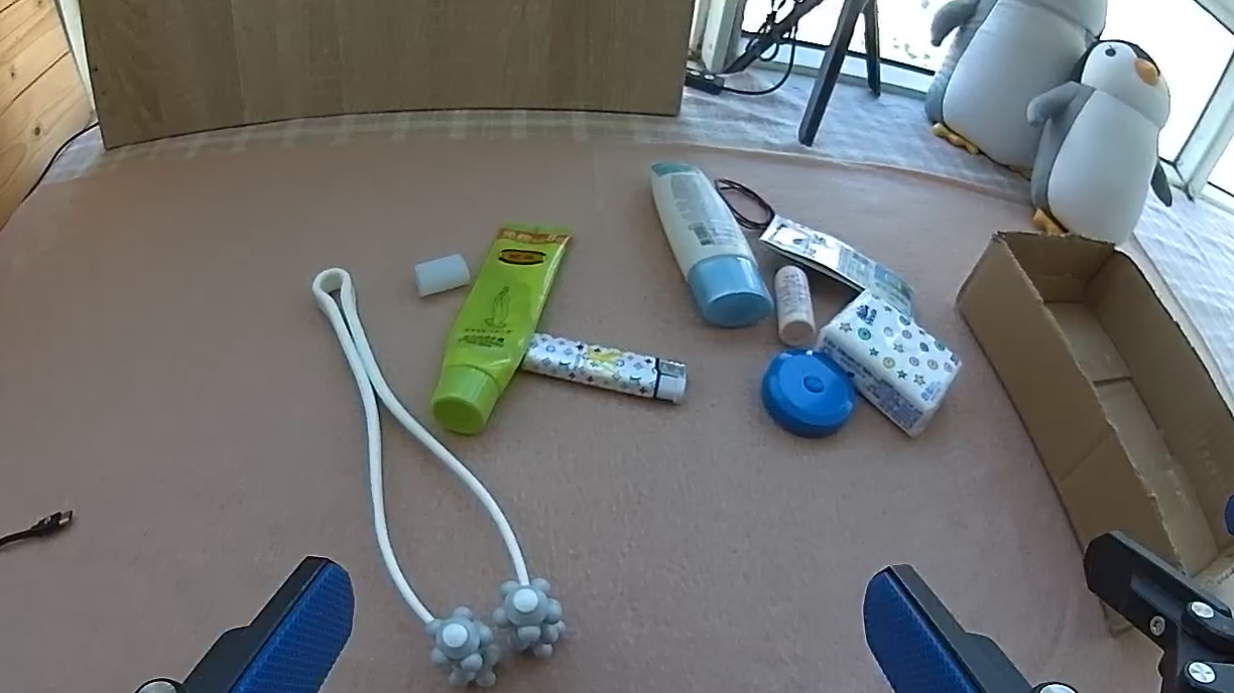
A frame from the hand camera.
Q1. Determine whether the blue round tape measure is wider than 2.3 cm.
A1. yes

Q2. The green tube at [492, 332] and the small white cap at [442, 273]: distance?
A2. Best guess: 5.9 cm.

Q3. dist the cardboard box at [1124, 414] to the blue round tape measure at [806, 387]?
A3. Close to 27.7 cm.

